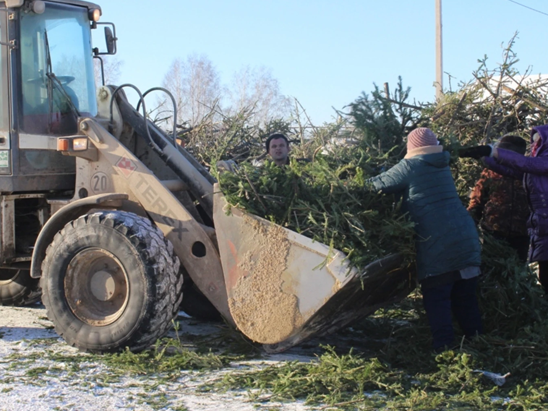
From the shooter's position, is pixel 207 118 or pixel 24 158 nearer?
pixel 24 158

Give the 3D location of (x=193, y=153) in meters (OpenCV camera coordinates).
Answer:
(-1.06, -0.69, 9.84)

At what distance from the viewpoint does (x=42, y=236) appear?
611 centimetres

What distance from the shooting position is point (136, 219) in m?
5.66

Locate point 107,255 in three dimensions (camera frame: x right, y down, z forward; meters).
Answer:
(-1.30, 0.39, 5.78)

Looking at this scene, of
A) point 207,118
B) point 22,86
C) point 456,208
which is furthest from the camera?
point 207,118

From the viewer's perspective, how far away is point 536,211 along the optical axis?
601cm

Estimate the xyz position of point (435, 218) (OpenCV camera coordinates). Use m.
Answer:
(1.13, 0.09, 5.24)

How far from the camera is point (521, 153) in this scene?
6206mm

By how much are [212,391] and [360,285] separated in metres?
1.22

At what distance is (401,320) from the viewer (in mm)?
6795

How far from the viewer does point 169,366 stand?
5391 millimetres

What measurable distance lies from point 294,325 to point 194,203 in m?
1.78

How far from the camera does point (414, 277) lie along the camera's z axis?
5716mm

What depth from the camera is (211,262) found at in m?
5.68

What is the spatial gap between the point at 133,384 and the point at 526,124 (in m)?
4.69

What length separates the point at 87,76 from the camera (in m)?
6.82

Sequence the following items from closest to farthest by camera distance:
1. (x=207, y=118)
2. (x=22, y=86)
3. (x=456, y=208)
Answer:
(x=456, y=208)
(x=22, y=86)
(x=207, y=118)

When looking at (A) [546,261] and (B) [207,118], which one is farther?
(B) [207,118]

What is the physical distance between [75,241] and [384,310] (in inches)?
117

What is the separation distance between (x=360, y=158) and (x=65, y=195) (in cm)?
277

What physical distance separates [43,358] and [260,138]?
16.0ft
